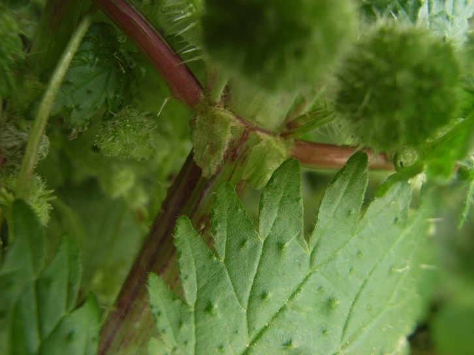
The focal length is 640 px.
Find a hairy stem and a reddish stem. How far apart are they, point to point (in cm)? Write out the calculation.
Hairy stem: at (49, 102), depth ≈ 6.3 cm
Reddish stem: at (334, 156), depth ≈ 7.1 cm
Difference across the image ≈ 3.0 cm
Depth difference = 7.1 - 6.3 = 0.8 cm
Total distance = √(difference across the image² + depth difference²) = √(3.0² + 0.8²) = 3.1 cm
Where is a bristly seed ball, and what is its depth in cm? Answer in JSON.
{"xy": [398, 87], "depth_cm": 5.4}
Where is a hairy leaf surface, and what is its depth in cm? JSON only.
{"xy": [298, 272], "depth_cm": 6.5}
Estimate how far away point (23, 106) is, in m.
0.065
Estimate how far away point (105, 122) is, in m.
0.070
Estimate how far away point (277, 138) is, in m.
0.068
